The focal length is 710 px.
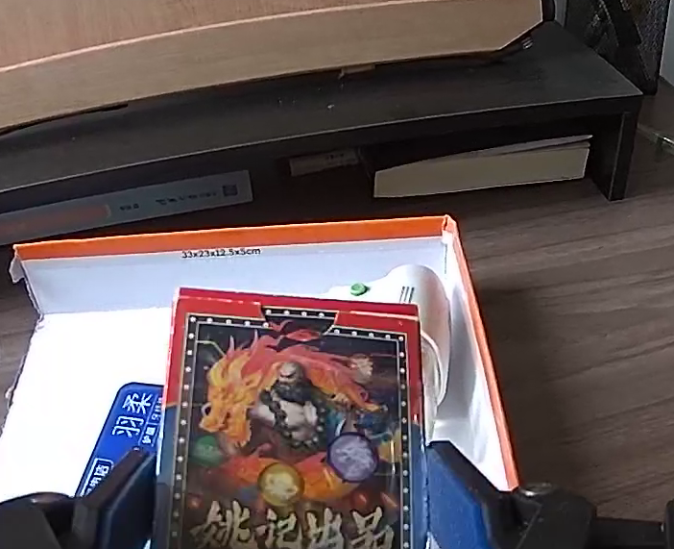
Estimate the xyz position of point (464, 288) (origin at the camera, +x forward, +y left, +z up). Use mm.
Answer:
(316, -57, -6)

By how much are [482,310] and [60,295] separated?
0.228 m

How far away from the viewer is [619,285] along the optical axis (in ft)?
1.262

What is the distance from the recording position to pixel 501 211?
44.0cm

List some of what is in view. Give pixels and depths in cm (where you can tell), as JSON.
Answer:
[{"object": "blue packet", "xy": [128, 435]}, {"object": "red playing-card box", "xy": [286, 483], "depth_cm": 12.9}]

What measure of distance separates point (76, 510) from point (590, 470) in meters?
0.255

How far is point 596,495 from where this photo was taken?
28.6 centimetres

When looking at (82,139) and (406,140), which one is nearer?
(82,139)

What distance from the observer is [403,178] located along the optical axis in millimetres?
429

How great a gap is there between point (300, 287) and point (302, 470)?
239mm

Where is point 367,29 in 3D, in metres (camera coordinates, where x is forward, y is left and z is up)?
(0.401, -0.019, 0.143)

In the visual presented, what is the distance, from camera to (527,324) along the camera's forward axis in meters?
0.365

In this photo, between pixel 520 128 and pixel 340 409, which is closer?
pixel 340 409

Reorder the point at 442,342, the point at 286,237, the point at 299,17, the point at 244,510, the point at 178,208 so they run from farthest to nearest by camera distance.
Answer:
the point at 178,208 > the point at 299,17 > the point at 286,237 > the point at 442,342 > the point at 244,510

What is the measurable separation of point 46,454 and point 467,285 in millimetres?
210

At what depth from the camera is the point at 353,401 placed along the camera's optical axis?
14.1 cm

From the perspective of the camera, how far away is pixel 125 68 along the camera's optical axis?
38.4 cm

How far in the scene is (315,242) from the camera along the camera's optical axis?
1.171 ft
